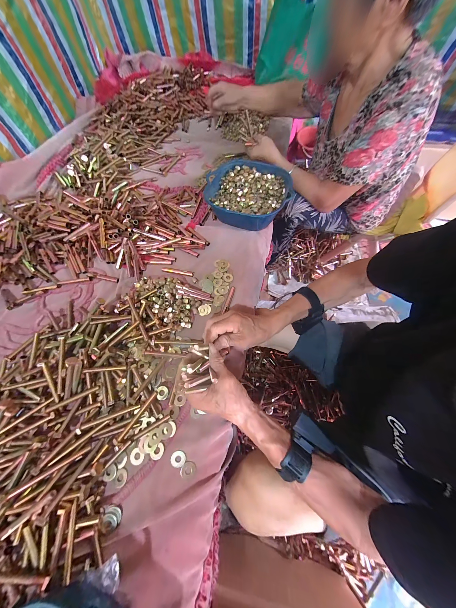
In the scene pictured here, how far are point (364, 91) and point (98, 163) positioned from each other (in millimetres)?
788

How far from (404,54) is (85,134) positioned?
3.280ft

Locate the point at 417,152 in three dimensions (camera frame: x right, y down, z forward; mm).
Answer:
(533, -427, 540)

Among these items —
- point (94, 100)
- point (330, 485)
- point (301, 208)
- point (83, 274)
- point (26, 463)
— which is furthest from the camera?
point (94, 100)

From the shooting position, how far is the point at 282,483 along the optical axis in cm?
30.1

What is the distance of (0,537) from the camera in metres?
0.27

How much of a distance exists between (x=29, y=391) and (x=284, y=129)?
1216 mm

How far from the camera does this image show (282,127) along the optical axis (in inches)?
32.77

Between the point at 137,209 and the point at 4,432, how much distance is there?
585 millimetres

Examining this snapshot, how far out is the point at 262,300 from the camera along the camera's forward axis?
0.96 metres

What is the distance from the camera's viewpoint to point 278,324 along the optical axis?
14.77 inches

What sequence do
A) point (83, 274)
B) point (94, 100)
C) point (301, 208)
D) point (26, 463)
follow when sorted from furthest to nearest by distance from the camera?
point (94, 100) > point (301, 208) > point (83, 274) > point (26, 463)

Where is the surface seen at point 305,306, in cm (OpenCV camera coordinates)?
(15.7, 0.4, 39.0)

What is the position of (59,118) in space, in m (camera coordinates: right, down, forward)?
(-0.713, -0.787, 0.814)

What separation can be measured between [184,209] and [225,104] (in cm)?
46.0

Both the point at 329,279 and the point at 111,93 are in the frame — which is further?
the point at 111,93

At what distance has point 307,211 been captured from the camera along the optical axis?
2.063ft

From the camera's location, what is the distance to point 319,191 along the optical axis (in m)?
0.59

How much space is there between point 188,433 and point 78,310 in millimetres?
377

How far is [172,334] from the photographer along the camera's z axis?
0.42 m

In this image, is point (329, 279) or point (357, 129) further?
point (357, 129)

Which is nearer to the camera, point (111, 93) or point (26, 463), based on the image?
point (26, 463)

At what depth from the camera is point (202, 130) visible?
0.79m
